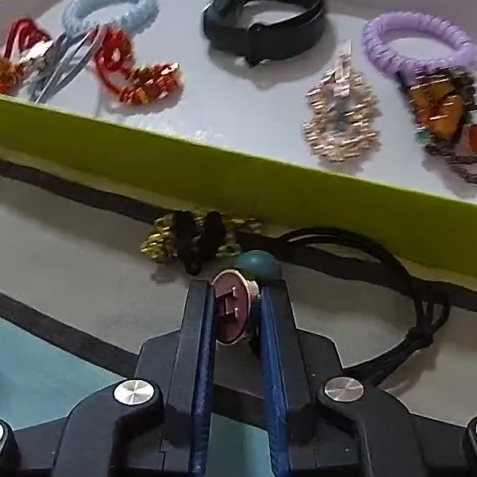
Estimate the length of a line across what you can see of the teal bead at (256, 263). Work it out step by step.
Actual size ≈ 1.3 cm
Edges: (240, 253), (280, 279)
Apparent size = √((280 − 240)² + (279 − 253)²) = 48 px
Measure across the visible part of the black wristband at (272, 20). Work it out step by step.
Actual size ≈ 5.4 cm
Edges: (202, 23), (324, 18)
Apparent size = √((324 − 202)² + (23 − 18)²) = 122 px
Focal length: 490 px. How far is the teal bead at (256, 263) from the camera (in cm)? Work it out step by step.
Depth = focal length × actual size / apparent size = 490 × 1.3 / 48 = 13.3 cm
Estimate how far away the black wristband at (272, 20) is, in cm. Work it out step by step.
Depth = focal length × actual size / apparent size = 490 × 5.4 / 122 = 21.7 cm
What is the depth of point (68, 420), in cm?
7.0
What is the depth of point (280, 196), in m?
0.142
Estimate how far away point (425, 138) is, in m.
0.169
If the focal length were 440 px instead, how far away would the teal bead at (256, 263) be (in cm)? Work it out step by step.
Depth = focal length × actual size / apparent size = 440 × 1.3 / 48 = 11.9 cm
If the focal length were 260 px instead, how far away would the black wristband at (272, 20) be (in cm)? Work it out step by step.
Depth = focal length × actual size / apparent size = 260 × 5.4 / 122 = 11.5 cm
